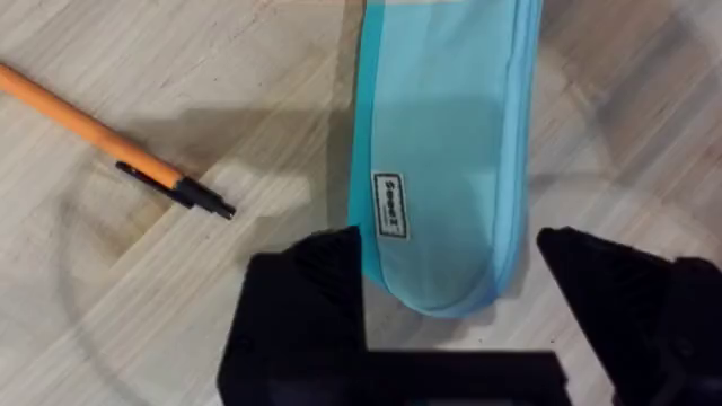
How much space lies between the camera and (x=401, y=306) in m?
0.259

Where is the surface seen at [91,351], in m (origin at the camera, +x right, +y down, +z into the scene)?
(-0.145, 0.079, 0.224)

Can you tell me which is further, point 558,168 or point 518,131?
point 558,168

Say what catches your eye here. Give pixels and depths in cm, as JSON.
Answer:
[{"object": "orange pen", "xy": [102, 134], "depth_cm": 21.1}]

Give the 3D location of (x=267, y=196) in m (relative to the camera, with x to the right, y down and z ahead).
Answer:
(-0.052, -0.006, 0.237)

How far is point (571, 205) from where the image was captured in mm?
279

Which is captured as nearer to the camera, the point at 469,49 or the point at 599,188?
the point at 469,49

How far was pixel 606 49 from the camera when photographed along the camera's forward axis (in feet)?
0.903

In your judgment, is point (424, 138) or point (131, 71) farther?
point (131, 71)

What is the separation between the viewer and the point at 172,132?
0.224m

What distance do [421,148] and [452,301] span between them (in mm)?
71

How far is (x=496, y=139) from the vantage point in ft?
0.548

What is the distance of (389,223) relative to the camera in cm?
20.8

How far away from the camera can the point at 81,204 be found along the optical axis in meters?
0.217

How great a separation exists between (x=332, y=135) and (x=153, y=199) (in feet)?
0.344

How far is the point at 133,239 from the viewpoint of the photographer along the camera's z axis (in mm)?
224

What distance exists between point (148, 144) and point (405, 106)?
139 mm

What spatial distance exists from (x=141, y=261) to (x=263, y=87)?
11.7 centimetres
